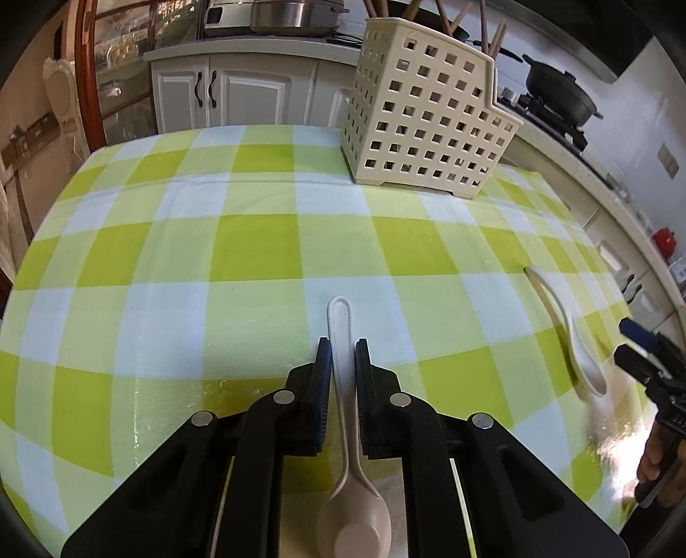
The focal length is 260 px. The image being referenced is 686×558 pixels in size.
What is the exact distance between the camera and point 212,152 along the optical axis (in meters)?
0.215

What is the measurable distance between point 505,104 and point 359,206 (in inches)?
19.38

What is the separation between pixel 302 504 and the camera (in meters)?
0.085

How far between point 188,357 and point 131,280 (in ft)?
0.227

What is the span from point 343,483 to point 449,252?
0.564 ft

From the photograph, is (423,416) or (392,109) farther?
(392,109)

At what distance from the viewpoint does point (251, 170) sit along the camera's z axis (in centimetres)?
20.5

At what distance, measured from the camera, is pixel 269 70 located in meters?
0.484

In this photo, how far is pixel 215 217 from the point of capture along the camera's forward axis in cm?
16.7

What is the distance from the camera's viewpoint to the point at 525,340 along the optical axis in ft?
0.526

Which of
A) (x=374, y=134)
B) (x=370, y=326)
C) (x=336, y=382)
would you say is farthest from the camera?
(x=374, y=134)

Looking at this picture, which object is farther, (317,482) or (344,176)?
(344,176)

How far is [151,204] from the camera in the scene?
0.533 feet

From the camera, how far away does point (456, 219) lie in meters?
0.223

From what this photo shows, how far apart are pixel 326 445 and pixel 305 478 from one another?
1.9 centimetres

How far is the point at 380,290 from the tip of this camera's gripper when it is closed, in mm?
47

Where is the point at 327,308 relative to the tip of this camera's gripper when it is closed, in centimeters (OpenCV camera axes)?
(-0.9, -2.1, 1.4)

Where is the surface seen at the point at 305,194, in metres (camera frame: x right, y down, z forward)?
(-0.031, -0.070, 0.198)

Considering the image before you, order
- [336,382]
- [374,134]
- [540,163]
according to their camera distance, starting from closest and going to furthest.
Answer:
[336,382] → [374,134] → [540,163]

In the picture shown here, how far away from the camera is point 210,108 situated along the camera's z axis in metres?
0.628

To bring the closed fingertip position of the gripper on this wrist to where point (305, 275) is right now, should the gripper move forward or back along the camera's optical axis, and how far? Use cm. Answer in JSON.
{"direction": "forward", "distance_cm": 2.4}

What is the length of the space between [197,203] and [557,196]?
23.45 inches

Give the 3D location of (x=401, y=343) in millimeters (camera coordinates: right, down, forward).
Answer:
(31, 33, 141)

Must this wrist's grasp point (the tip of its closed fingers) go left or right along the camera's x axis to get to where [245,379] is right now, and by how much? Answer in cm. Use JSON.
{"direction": "left", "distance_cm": 4.7}

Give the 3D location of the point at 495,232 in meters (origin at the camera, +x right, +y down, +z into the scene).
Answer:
(0.150, -0.051, 0.229)

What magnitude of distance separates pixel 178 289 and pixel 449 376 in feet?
0.534

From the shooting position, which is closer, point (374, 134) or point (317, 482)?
point (317, 482)
